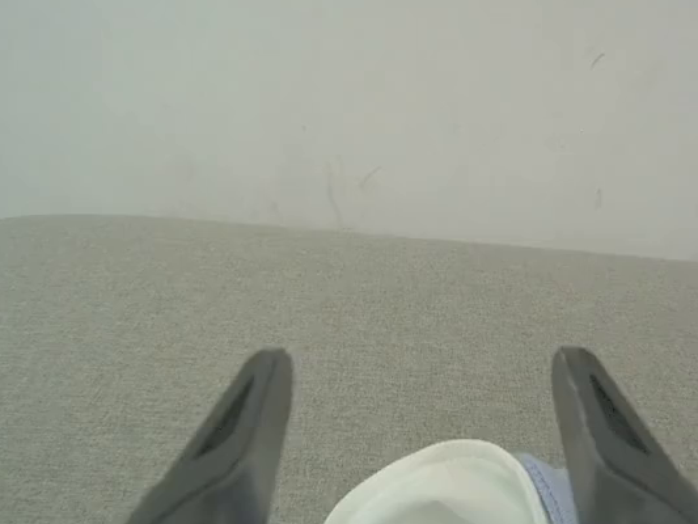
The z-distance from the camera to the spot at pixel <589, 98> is 57.0 centimetres.
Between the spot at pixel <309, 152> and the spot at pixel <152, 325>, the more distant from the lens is the spot at pixel <309, 152>.
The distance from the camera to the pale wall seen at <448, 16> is 55.3 centimetres.
